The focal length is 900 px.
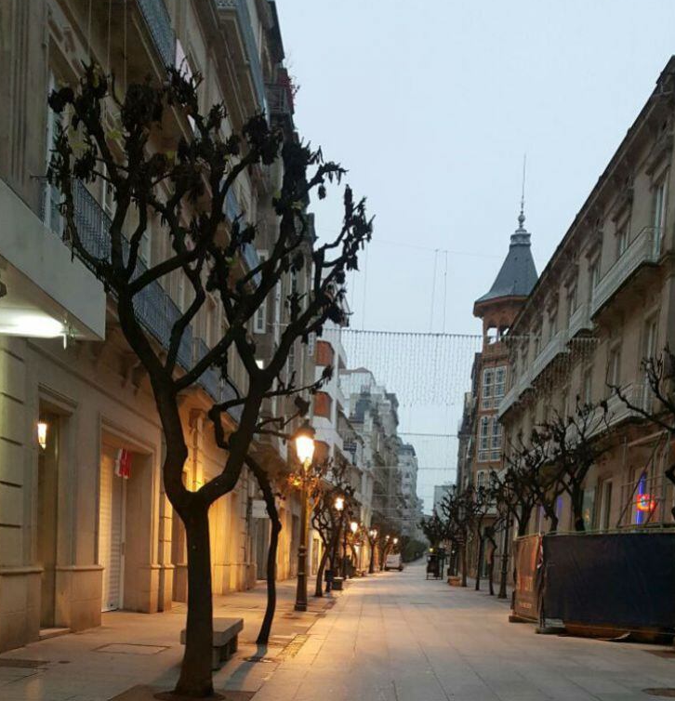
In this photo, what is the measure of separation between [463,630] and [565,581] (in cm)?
228

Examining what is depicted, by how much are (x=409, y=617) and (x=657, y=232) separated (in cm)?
1226

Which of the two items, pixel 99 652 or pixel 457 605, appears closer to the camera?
pixel 99 652

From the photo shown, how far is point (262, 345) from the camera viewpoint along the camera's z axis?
31.2 meters

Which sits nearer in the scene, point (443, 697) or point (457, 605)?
point (443, 697)

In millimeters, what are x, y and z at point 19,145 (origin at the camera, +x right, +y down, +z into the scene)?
(-3889, -2503, 10973)

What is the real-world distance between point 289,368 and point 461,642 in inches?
994

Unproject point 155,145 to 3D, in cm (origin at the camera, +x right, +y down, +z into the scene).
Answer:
(-359, -405, 1777)

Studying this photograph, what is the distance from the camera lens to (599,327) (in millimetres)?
29486

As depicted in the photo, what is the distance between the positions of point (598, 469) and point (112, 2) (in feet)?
72.7

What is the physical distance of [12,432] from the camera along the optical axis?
35.3 ft

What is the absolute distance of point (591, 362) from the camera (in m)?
31.4

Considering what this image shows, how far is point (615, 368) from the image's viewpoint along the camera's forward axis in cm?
2858

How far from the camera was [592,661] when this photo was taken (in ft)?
42.0

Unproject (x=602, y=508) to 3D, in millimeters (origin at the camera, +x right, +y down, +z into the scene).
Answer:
(8735, 5187, 29478)

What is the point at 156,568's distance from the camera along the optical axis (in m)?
17.6

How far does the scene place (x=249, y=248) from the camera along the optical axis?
28.7 metres

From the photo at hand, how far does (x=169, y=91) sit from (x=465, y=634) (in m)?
12.1

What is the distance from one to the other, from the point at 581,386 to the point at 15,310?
87.7 feet

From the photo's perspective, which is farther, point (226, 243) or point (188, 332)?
point (226, 243)

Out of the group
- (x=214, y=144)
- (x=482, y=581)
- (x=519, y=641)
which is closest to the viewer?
(x=214, y=144)

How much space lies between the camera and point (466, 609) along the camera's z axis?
84.3 feet

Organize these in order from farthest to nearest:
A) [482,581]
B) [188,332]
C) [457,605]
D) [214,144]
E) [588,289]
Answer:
[482,581]
[588,289]
[457,605]
[188,332]
[214,144]
